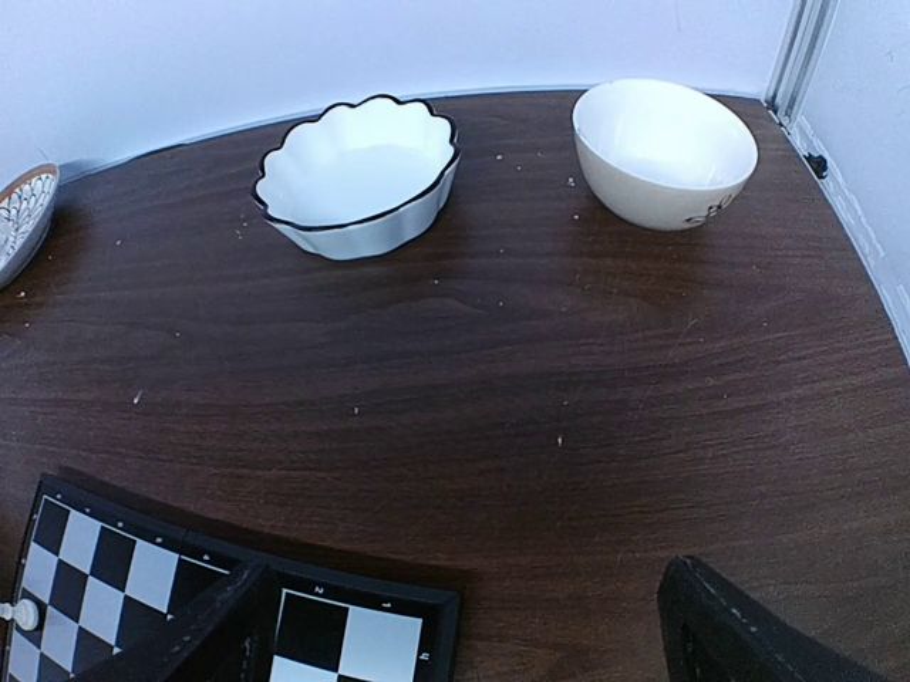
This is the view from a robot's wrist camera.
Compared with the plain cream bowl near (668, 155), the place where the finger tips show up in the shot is lower.
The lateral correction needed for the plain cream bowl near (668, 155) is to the right.
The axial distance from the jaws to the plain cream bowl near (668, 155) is 27 cm.
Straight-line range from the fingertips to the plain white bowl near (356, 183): 30 cm.
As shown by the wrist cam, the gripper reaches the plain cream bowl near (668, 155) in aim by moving up.
